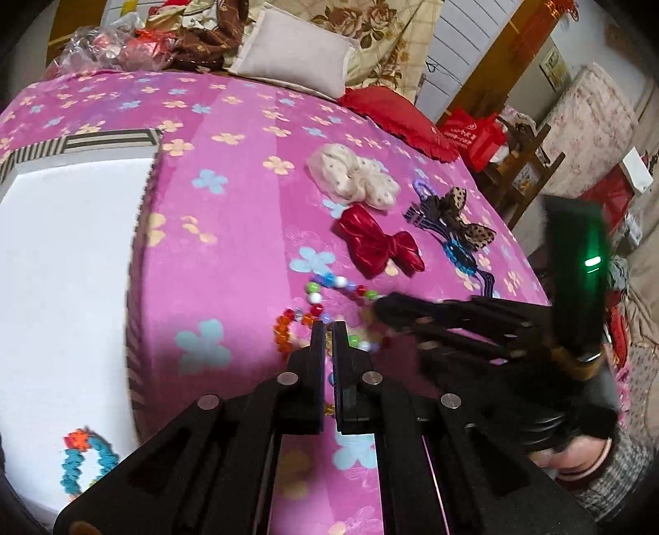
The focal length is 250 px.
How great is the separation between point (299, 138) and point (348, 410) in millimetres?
386

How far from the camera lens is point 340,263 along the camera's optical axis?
0.233 m

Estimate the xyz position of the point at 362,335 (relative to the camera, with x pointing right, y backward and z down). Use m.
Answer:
(0.029, -0.197, 0.053)

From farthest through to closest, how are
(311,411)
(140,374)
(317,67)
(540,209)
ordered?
1. (540,209)
2. (317,67)
3. (140,374)
4. (311,411)

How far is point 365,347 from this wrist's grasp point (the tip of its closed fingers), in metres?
0.073

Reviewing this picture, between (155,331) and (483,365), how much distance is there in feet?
0.605

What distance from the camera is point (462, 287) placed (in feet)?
1.008

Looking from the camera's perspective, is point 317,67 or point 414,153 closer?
point 414,153

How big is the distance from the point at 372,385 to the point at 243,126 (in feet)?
1.231

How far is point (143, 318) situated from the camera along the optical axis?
131 millimetres

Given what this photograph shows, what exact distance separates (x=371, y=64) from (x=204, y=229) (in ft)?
3.379

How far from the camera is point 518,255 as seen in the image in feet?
1.780

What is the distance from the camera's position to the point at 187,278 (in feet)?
0.529

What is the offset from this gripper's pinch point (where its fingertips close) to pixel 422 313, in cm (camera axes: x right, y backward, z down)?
(6.3, -2.4, -0.6)

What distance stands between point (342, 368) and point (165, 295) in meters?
0.131

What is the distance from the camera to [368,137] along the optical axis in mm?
504

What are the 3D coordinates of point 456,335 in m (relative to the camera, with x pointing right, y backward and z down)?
(0.071, -0.122, 0.036)

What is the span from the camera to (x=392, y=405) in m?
0.064

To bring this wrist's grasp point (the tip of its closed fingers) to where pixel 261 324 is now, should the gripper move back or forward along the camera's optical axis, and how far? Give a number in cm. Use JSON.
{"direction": "forward", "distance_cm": 3.7}

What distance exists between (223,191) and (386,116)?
61.3cm

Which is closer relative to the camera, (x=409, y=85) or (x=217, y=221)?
(x=217, y=221)

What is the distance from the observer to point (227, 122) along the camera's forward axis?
312 mm

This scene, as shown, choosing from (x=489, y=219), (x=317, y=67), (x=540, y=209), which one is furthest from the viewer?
(x=540, y=209)

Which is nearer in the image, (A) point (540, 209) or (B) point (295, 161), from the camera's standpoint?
(B) point (295, 161)

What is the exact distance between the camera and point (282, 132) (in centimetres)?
35.3

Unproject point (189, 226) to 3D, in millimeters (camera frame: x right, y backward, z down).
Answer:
(-113, -186, -35)

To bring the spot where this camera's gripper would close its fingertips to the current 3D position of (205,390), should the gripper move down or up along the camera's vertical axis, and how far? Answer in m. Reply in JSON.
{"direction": "down", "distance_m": 0.037}
